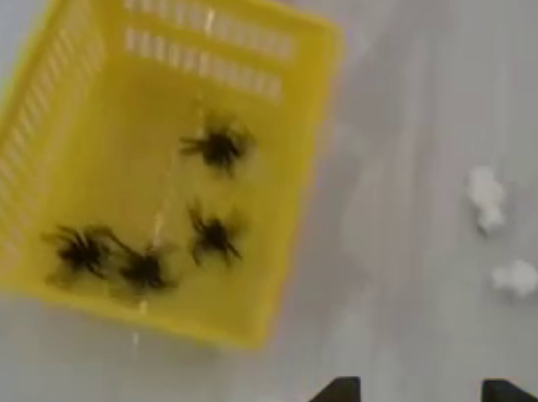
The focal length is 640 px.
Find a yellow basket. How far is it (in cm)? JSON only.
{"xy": [166, 54], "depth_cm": 29.8}
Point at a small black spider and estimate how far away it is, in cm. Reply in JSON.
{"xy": [227, 142], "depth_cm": 30.2}
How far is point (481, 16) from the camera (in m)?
0.384
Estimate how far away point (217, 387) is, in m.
0.274
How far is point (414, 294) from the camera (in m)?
0.314
